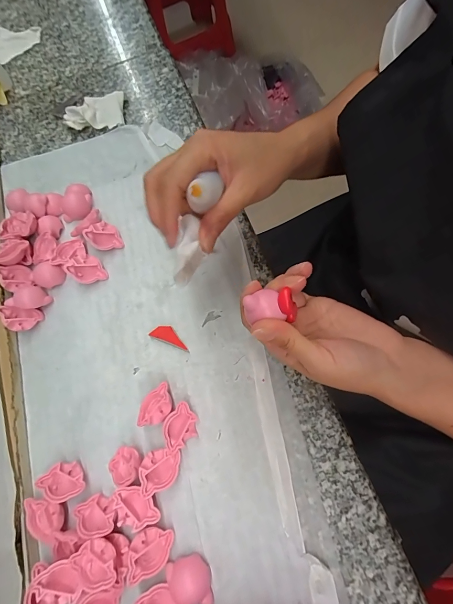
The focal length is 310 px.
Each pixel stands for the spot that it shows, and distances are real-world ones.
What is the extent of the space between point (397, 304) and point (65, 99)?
474 mm

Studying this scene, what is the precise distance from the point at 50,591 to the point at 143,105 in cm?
48.5

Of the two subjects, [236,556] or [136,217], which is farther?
[136,217]

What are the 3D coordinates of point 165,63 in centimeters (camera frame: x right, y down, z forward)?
(-8.2, -32.2, 41.7)

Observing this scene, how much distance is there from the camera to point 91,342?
0.951 ft

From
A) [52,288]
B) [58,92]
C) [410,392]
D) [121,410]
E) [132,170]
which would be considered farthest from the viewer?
[58,92]

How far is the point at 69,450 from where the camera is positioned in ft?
0.856

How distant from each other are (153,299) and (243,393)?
122mm

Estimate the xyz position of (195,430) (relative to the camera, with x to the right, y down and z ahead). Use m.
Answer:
(-0.025, 0.104, 0.252)

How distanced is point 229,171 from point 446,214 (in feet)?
0.483

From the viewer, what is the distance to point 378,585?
0.214m

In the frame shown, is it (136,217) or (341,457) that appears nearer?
(341,457)

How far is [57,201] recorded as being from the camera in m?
0.337

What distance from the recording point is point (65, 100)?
1.355 feet

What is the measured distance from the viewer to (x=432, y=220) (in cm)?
21.3

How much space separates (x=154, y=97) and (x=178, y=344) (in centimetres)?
32.7

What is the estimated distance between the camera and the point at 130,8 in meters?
0.479

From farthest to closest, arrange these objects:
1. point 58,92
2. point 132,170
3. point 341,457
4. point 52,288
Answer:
point 58,92
point 132,170
point 52,288
point 341,457

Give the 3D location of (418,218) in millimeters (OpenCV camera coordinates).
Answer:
(136, -59, 220)

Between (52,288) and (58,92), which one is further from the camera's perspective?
(58,92)

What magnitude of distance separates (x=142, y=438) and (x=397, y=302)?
0.231 metres

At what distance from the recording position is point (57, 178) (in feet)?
1.195

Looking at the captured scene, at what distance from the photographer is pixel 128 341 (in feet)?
0.941
